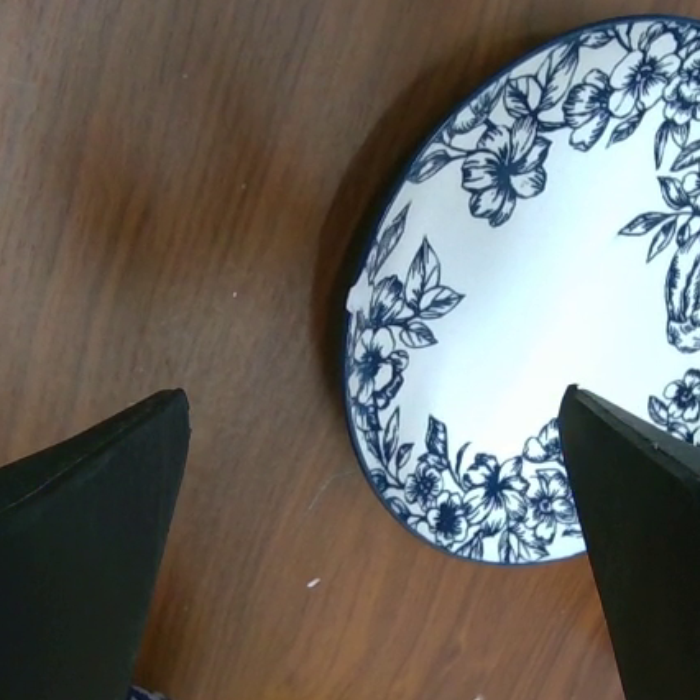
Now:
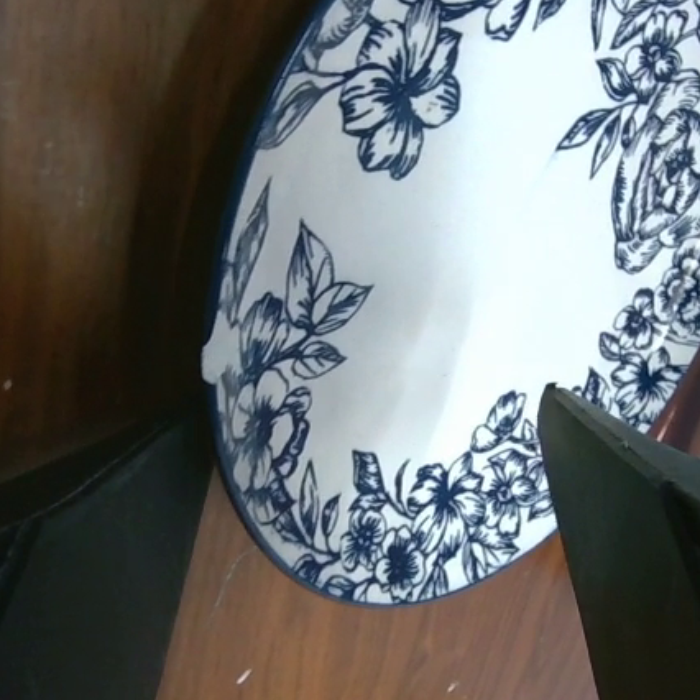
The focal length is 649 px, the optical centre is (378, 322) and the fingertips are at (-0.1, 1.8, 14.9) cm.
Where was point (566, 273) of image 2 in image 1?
[620, 333]
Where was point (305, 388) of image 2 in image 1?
[405, 352]
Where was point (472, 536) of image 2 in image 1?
[511, 528]
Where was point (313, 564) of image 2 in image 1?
[383, 479]
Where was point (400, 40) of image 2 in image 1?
[507, 138]
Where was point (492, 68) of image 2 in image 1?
[572, 167]
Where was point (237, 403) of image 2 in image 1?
[361, 336]
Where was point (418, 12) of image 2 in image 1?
[521, 123]
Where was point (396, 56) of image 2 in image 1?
[504, 148]
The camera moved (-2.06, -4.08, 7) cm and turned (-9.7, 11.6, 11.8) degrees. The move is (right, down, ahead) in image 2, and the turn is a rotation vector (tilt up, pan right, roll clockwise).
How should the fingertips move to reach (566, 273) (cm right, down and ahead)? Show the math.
Match in image 1: (620, 333)
Lens distortion: small
Without the rotation = (620, 333) rotated by (9.7, -11.6, -11.8) degrees = (469, 190)
Disparity in x = 469 - 566 = -97 px
Pixels from centre = 469 - 378 = 91 px
Depth = (focal length * move right - pixels from centre * move ahead) / disparity = (649 * (-2.06) - 91 * 7) / (-97) = (-1336.94 - 637) / (-97) = -1973.94 / (-97) = 20.3 cm
Right of the camera = (x - centre x) * depth / focal length = (566 - 378) * 20.3 / 649 = 5.9 cm
Down from the camera = (y - centre y) * depth / focal length = (273 - 322) * 20.3 / 649 = -1.5 cm
From the fingertips = (right, down, depth) - fingertips = (5.9, -1.5, 20.3) - (-0.1, 1.8, 14.9) = (6.0, -3.3, 5.4) cm
Between the fingers? no
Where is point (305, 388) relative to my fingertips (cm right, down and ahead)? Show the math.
Match in image 1: (405, 352)
Lens distortion: small
Without the rotation = (405, 352) rotated by (9.7, -11.6, -11.8) degrees = (267, 249)
Disparity in y = 249 - 388 = -139 px
Pixels from centre = 249 - 322 = -73 px
Depth = (focal length * move down - pixels from centre * move ahead) / disparity = (649 * (-4.08) - (-73) * 7) / (-139) = (-2647.92 - (-511)) / (-139) = -2136.92 / (-139) = 15.4 cm
Right of the camera = (x - centre x) * depth / focal length = (305 - 378) * 15.4 / 649 = -1.7 cm
Down from the camera = (y - centre y) * depth / focal length = (388 - 322) * 15.4 / 649 = 1.6 cm
From the fingertips = (right, down, depth) - fingertips = (-1.7, 1.6, 15.4) - (-0.1, 1.8, 14.9) = (-1.6, -0.2, 0.5) cm
Between the fingers? yes
